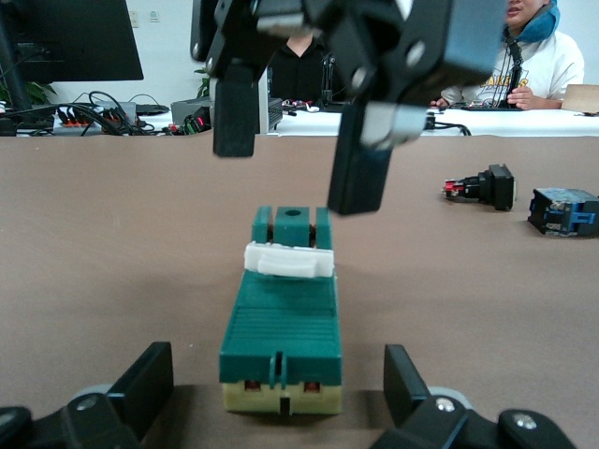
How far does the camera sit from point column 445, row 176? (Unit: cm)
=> 45.0 cm
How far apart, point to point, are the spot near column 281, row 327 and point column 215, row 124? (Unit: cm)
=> 12.7 cm
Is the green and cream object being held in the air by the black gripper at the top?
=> No, it is resting on the brown surface.
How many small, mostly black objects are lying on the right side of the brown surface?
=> There are two small, mostly black objects on the right side.
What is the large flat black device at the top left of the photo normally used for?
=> Displaying a computer's screen
